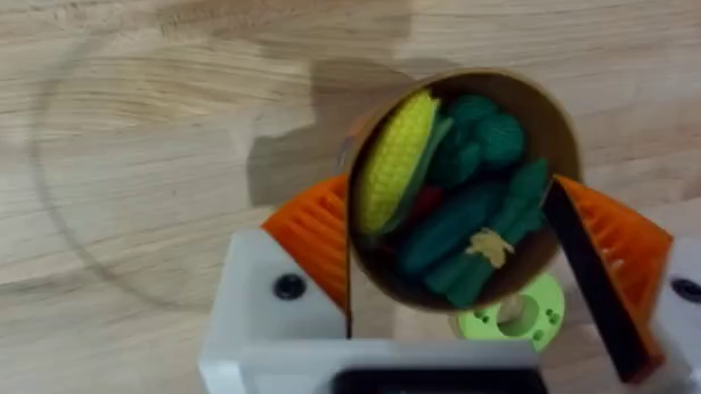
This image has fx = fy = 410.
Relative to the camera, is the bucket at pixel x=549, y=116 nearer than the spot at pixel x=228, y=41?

Yes.

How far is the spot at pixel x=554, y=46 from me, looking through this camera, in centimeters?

Approximately 33.4 centimeters.

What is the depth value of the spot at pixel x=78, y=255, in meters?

Approximately 0.282 meters.

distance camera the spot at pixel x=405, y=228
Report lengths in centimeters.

Approximately 25.8 centimeters.

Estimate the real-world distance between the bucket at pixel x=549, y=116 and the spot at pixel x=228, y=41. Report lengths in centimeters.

Approximately 21.6 centimeters.

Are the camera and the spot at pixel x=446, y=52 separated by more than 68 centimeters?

No.

